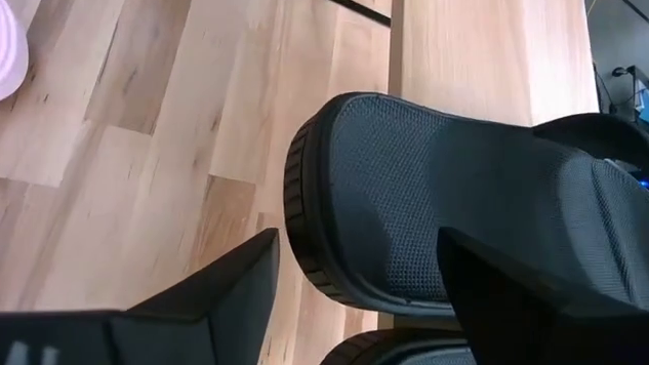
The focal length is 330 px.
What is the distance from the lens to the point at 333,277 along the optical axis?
0.328ft

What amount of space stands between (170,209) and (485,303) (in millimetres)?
224

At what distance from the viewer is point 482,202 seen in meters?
0.134

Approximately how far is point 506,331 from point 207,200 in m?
0.227

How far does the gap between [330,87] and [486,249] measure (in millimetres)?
269

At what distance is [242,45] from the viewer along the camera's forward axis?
0.969ft

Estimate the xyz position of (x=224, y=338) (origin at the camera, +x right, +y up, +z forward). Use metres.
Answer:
(-0.019, -0.030, 0.063)

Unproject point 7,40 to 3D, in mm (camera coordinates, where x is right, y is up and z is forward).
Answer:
(-182, 81, 195)

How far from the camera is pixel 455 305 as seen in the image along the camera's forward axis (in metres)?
0.092

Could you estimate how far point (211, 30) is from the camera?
11.25 inches

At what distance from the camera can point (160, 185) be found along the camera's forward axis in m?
0.244

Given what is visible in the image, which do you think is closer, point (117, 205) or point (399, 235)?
point (399, 235)

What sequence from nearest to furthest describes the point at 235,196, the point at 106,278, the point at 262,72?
the point at 106,278 → the point at 235,196 → the point at 262,72

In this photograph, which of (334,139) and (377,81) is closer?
(334,139)

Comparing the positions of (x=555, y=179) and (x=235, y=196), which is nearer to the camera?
(x=555, y=179)

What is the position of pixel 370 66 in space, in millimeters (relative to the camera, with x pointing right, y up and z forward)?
(50, 125, 357)

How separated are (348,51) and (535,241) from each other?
0.886 feet

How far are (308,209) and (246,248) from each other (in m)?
0.024

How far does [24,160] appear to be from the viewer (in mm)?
212

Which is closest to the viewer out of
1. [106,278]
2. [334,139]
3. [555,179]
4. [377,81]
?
[334,139]

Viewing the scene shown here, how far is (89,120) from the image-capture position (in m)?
0.232

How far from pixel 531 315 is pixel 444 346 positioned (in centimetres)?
5.3

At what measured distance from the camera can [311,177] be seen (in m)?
0.103
